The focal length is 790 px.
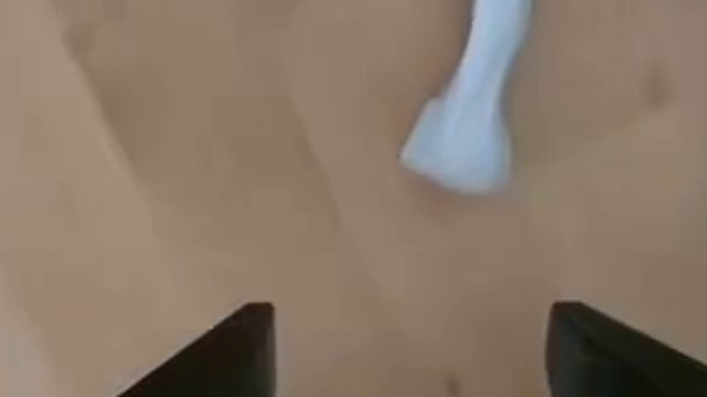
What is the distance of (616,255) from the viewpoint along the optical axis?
224mm

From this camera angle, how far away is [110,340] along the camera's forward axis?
0.753 ft

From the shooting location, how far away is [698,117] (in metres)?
0.216

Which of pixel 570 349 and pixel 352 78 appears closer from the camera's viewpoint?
pixel 570 349

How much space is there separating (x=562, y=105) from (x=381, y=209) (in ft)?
0.188

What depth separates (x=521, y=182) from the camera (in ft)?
0.720

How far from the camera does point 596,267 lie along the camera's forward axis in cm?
22.5

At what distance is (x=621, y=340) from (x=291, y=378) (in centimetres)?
15.3

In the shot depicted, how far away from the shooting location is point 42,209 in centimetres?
21.9

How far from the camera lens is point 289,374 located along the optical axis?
0.231m

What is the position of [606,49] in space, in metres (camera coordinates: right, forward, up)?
(0.068, 0.212, 0.040)

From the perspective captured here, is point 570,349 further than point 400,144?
No

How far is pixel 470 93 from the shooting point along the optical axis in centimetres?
20.6

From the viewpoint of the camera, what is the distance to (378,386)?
23.2cm

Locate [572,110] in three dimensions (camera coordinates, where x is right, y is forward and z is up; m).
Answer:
(0.060, 0.215, 0.024)

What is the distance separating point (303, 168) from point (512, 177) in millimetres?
58

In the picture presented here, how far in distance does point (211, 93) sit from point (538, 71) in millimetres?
89

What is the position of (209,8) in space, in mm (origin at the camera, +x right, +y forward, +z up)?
(-38, 206, 50)

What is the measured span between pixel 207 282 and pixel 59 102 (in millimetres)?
64

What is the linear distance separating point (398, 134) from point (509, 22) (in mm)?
42
